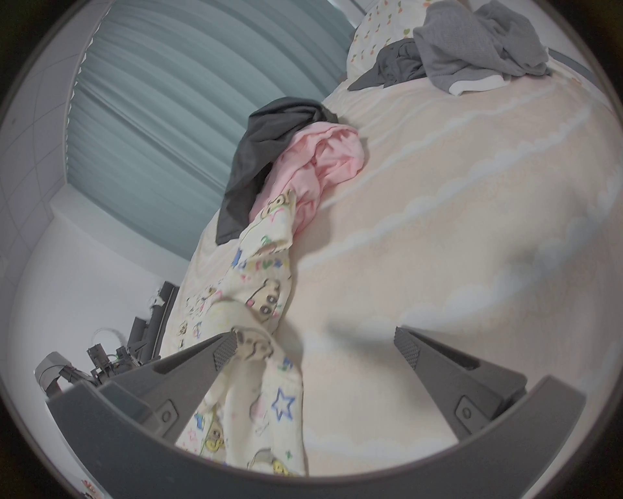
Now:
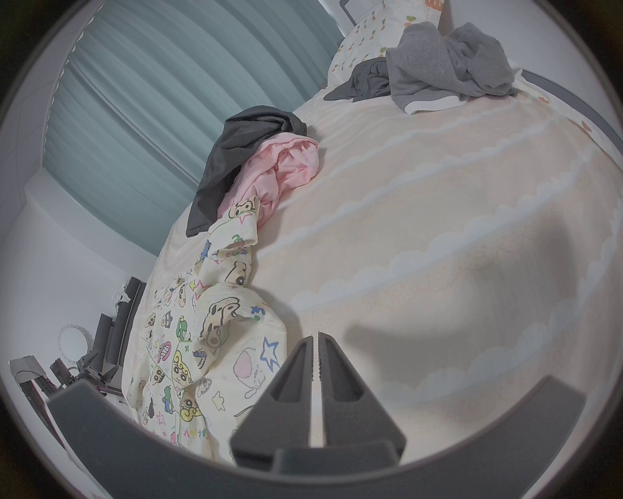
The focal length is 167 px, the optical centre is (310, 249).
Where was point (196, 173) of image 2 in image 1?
[222, 179]
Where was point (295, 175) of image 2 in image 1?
[337, 169]
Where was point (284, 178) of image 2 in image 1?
[324, 172]
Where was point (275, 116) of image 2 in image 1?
[305, 106]
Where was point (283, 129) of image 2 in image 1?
[316, 118]
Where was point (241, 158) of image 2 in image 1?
[272, 153]
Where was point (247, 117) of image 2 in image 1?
[272, 110]
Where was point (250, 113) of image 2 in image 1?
[276, 106]
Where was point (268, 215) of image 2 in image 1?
[310, 217]
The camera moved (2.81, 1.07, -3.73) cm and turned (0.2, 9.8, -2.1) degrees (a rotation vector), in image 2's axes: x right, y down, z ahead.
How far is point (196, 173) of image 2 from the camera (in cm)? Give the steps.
In image 1: (222, 179)
Lens distortion: too large to triangulate
Depth ≈ 127.7 cm
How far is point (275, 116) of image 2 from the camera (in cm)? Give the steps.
In image 1: (305, 106)
Lens distortion: too large to triangulate
Depth ≈ 25.9 cm
